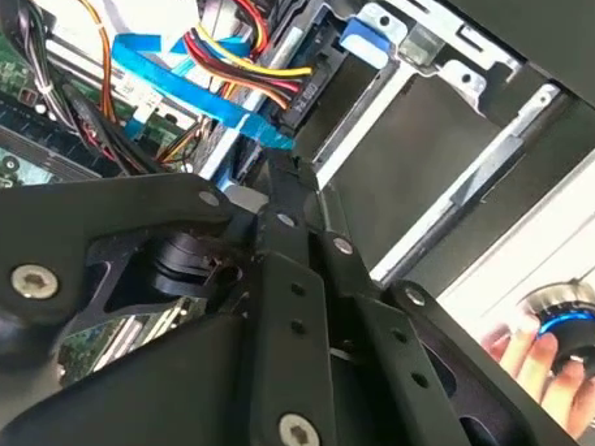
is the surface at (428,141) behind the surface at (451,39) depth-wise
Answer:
Yes
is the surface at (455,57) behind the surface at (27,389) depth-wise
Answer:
Yes
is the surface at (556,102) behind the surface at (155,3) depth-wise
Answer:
No
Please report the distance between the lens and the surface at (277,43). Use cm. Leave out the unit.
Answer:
19.6
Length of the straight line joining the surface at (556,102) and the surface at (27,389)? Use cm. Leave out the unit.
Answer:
17.6
